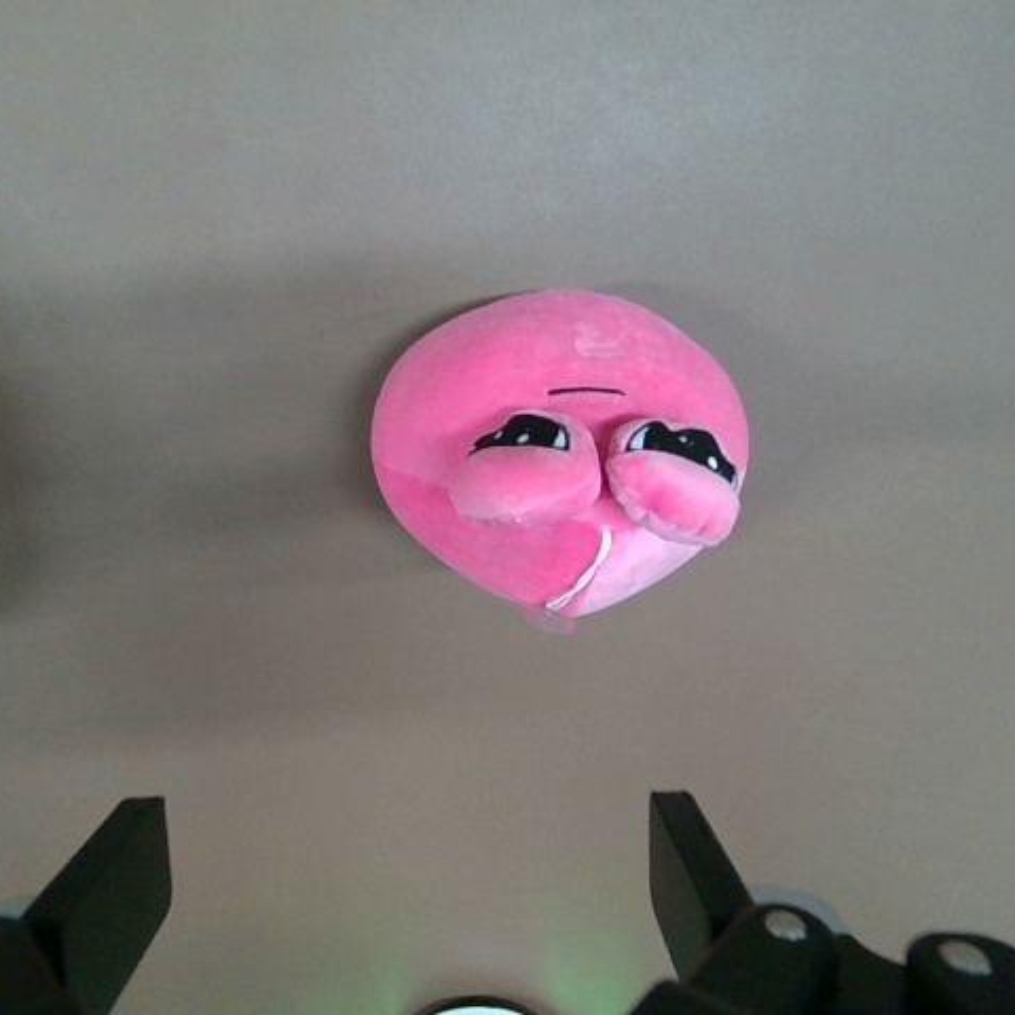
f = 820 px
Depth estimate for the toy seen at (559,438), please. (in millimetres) 311 millimetres.
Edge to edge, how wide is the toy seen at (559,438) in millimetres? 170 millimetres.
